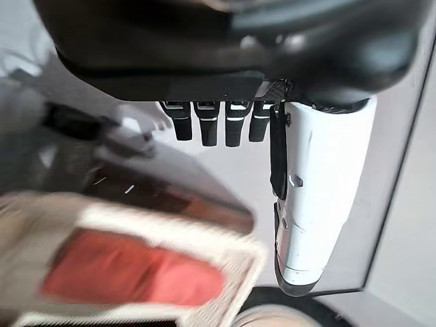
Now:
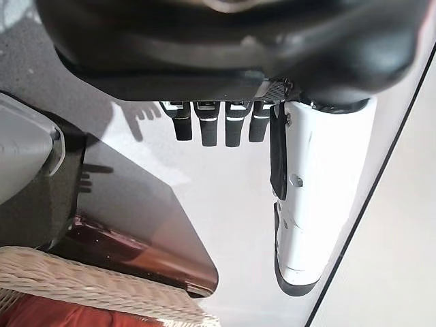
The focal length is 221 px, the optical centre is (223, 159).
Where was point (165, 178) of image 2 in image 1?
[187, 148]
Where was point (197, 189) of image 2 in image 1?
[220, 153]
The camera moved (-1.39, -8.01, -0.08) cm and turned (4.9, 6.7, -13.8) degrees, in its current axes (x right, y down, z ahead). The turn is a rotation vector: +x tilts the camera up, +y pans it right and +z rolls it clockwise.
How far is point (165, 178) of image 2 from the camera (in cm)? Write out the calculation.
Same point in image 1: (187, 148)
Lens distortion: small
With the camera's turn undone = (187, 148) rotated by (-4.9, -6.7, 13.8) degrees = (162, 155)
Disparity in y = 155 - 178 = -23 px
Pixels from centre = 155 - 159 = -4 px
Depth = (focal length · move down - pixels from centre · move ahead) / disparity = (221 · (-8.01) - (-4) · (-0.08)) / (-23) = (-1770.21 - 0.32) / (-23) = -1770.53 / (-23) = 77.0 cm
